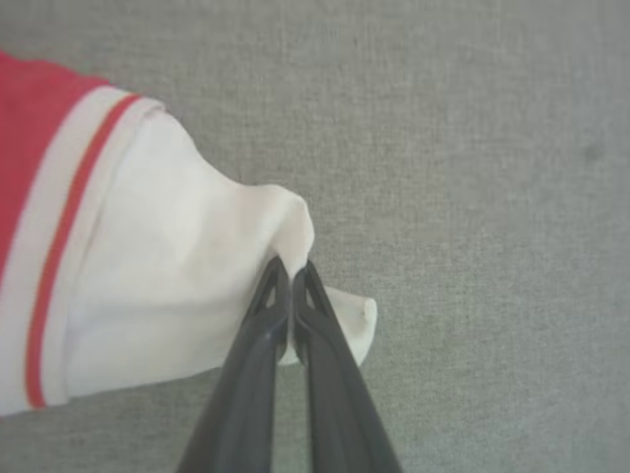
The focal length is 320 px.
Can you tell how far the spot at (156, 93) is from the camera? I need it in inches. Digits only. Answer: 3.9
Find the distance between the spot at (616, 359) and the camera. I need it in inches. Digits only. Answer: 6.5
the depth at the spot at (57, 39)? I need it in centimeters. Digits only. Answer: 9.1
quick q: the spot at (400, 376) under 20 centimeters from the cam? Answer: yes
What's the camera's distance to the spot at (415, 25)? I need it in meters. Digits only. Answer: 0.128
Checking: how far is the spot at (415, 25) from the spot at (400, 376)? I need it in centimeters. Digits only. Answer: 13.6
